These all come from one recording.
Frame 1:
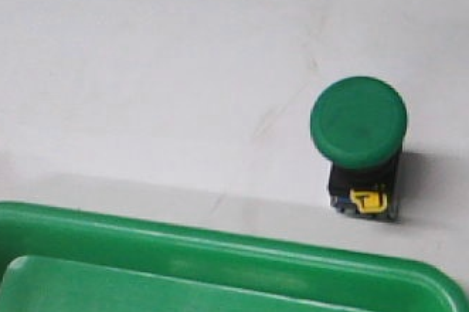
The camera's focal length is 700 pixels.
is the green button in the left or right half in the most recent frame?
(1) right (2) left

1

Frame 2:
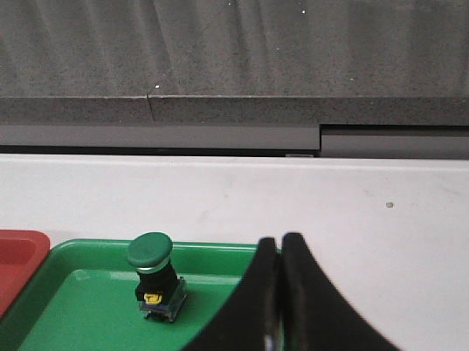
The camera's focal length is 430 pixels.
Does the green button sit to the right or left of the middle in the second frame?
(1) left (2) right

1

